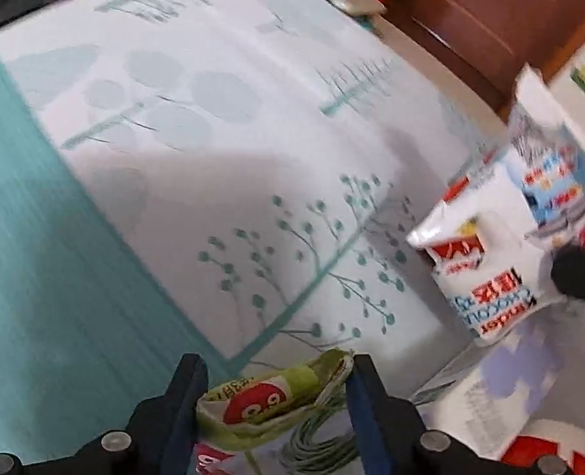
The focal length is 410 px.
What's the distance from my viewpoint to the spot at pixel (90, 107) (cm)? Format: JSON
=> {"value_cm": 18.8}
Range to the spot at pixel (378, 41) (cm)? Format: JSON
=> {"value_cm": 29.3}
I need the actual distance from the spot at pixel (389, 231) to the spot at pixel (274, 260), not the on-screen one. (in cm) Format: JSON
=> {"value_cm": 6.4}
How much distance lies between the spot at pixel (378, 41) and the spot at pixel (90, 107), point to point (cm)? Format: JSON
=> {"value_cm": 22.1}
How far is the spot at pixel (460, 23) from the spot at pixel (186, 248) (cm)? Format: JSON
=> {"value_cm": 201.3}
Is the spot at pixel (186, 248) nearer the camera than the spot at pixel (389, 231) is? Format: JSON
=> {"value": true}
